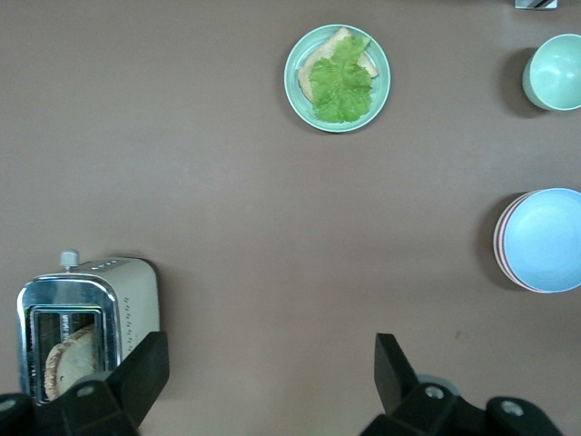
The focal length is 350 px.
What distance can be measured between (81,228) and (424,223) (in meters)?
0.677

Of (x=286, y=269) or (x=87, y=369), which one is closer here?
(x=87, y=369)

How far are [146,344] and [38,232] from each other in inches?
27.79

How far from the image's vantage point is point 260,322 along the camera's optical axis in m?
0.703

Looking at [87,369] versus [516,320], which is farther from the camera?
[516,320]

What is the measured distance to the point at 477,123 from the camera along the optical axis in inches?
27.02

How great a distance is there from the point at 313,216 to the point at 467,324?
0.382 meters

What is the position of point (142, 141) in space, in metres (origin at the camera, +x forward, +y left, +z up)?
(0.679, 0.292, 0.156)

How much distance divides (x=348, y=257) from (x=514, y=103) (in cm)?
44.6

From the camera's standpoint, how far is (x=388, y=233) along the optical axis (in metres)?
0.696

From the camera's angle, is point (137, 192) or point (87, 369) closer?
point (87, 369)

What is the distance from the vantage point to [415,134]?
2.250ft

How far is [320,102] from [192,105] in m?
0.246

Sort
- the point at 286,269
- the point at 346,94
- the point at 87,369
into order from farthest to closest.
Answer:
the point at 286,269, the point at 346,94, the point at 87,369

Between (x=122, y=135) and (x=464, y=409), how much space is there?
28.53 inches

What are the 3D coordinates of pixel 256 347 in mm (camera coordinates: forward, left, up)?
(706, 74, -252)

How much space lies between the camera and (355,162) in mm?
687

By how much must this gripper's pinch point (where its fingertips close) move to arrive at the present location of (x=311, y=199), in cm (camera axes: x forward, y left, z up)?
(52.6, -4.6, 10.6)

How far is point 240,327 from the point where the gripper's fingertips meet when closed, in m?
0.568

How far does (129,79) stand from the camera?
671 mm

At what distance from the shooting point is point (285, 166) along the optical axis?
2.250ft

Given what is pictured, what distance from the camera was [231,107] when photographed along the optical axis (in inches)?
26.68

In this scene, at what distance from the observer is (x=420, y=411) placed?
3.87 inches

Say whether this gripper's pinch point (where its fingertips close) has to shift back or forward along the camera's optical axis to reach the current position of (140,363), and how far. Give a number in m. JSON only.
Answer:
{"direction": "back", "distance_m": 0.038}

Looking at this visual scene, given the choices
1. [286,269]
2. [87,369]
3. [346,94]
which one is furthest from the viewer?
[286,269]

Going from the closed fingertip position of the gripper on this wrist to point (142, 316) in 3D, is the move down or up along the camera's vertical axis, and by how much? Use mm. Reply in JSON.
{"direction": "down", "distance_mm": 102}

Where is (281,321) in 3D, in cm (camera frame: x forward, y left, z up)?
(70.3, 2.3, -19.8)
